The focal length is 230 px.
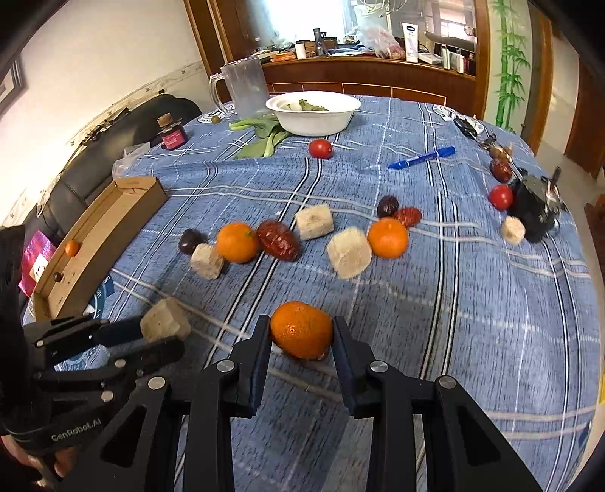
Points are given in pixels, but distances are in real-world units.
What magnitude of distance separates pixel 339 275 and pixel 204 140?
433 mm

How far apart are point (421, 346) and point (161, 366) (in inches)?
6.74

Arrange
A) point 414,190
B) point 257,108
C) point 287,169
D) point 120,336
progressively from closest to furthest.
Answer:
point 120,336
point 414,190
point 287,169
point 257,108

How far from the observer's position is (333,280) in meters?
0.18

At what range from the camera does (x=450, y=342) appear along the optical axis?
130mm

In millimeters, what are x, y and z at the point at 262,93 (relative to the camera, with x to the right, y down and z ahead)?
(-72, -334, 372)

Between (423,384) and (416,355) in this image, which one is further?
(416,355)

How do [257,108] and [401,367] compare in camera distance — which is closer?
[401,367]

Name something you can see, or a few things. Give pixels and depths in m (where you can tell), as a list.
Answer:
- small orange fruit (72, 248)
- white bowl (314, 114): 0.273 m

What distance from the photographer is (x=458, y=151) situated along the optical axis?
25.9 centimetres

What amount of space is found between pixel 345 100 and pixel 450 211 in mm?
275

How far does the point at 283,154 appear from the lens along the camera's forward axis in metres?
0.31

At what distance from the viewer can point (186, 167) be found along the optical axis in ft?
1.05

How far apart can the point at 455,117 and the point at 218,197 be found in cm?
48.4

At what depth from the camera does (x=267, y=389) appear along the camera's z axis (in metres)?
0.14

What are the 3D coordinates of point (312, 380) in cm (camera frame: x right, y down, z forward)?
(0.9, 7.7, 13.6)

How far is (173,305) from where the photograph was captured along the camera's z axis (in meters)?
0.15

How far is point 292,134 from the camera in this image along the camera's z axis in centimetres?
34.3
